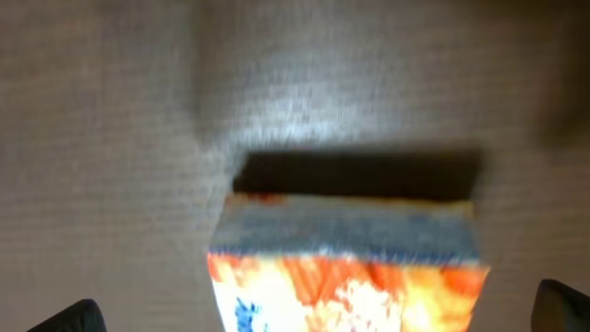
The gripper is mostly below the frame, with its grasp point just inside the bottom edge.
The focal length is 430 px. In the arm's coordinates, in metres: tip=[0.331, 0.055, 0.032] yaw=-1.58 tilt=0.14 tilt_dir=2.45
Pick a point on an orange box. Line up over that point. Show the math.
Orange box: at (343, 290)
Spot straight below the gripper: (313, 275)
Error right in the picture ≈ 0.008 m
Error up in the picture ≈ -0.004 m
Picture right, in the arm's axes = (cos(yaw), sin(yaw)) = (cos(-1.58), sin(-1.58)) = (-0.009, -1.000)
Picture up, in the arm's axes = (-sin(yaw), cos(yaw)) = (1.000, -0.009)
Move = error right * picture right + error up * picture up = 0.008 * (-0.009, -1.000) + (-0.004) * (1.000, -0.009) = (-0.004, -0.008) m
Goal = tip + move = (0.331, 0.055) + (-0.004, -0.008) = (0.327, 0.047) m
Length of the move = sqrt((-0.004)^2 + (-0.008)^2) = 0.009 m
Lined up before moving (within 0.02 m)? 0.009 < 0.02, so yes
